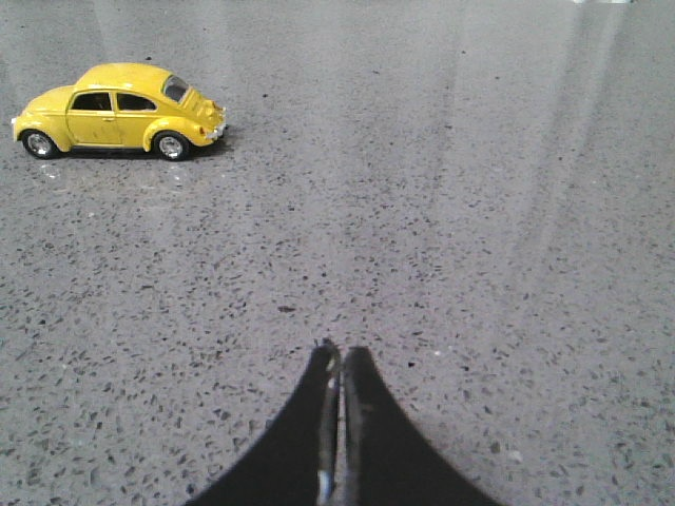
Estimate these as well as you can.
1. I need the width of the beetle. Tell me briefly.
Around 4.7 centimeters, I'd say.
